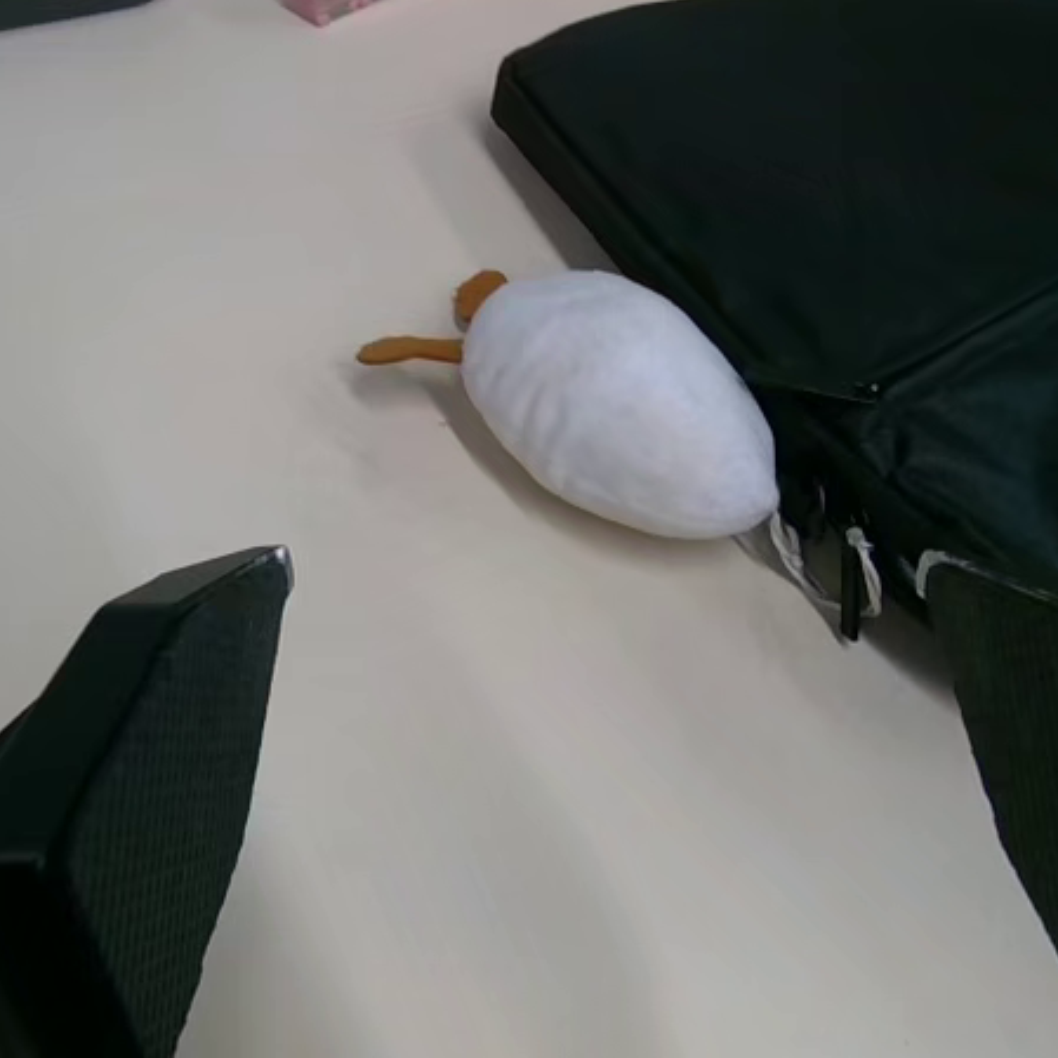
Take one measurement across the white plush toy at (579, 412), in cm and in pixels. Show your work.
True size ≈ 5.6 cm
Edge pixels: (536, 477), (659, 296)
Size in pixels = √((659 - 536)² + (477 - 296)²) = 219 px
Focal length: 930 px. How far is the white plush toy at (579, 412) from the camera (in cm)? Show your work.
Depth = focal length · true size / size in pixels = 930 · 5.6 / 219 = 23.8 cm
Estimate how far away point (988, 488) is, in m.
0.214
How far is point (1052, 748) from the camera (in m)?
0.078
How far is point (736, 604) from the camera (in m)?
0.227
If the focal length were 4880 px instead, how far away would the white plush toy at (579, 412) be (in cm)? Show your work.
Depth = focal length · true size / size in pixels = 4880 · 5.6 / 219 = 124.8 cm
